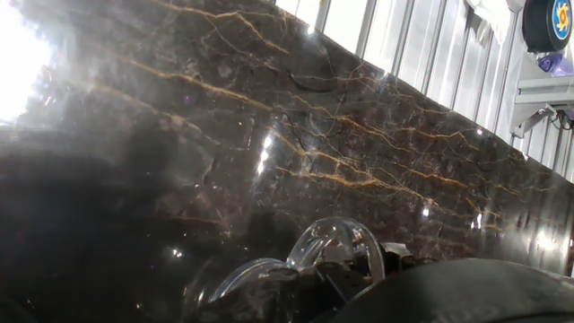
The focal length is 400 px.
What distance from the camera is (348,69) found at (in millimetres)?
310

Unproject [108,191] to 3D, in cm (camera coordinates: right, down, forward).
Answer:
(-9.6, 1.4, 21.2)

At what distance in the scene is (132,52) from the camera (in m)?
0.214

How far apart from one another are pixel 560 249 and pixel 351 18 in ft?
1.649

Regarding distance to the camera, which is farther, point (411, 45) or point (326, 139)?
point (411, 45)

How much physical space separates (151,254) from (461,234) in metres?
0.322

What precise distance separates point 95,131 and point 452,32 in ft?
1.094

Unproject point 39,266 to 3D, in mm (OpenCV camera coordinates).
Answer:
(-122, 49, 195)

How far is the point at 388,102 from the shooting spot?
1.114ft

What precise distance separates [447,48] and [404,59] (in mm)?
66

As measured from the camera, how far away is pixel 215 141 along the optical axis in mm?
246

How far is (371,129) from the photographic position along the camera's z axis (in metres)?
0.330

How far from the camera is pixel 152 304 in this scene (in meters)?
0.230

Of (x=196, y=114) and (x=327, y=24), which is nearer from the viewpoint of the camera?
(x=196, y=114)

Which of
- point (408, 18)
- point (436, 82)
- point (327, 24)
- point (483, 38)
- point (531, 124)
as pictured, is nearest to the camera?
point (327, 24)

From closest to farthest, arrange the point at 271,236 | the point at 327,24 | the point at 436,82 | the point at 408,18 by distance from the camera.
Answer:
1. the point at 271,236
2. the point at 327,24
3. the point at 408,18
4. the point at 436,82

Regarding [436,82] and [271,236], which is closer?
[271,236]

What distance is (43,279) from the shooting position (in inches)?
7.74

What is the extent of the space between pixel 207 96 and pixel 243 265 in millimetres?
110

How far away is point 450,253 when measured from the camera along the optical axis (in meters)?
0.413

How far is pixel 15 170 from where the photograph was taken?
187mm

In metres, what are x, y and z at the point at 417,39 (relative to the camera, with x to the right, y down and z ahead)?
(0.110, -0.111, 0.361)

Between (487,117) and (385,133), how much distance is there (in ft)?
0.556
